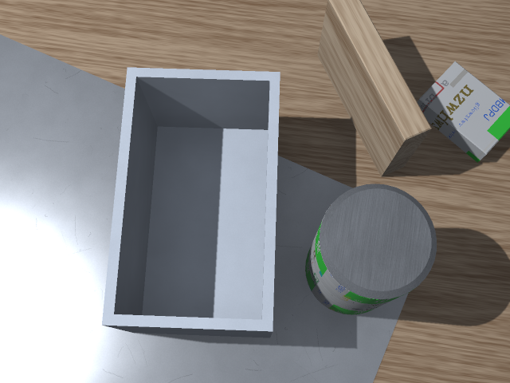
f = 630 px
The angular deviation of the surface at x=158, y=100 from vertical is 0 degrees.
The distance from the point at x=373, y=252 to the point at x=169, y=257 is 17.4 centimetres.
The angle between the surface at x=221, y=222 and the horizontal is 0 degrees.
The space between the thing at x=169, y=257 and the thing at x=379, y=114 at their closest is 5.6 centimetres.
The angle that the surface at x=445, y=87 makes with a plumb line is 90 degrees.
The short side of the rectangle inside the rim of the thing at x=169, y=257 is 8.7 centimetres.
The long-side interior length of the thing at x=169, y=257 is 15.1 centimetres.
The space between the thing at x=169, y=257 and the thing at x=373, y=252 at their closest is 2.4 centimetres.
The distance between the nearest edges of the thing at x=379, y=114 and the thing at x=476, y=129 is 2.9 centimetres.
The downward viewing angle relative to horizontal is 75 degrees.
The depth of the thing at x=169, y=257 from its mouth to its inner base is 8.8 centimetres.
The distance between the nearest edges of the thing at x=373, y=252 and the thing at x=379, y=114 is 4.4 centimetres.
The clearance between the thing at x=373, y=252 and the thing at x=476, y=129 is 9.9 centimetres.
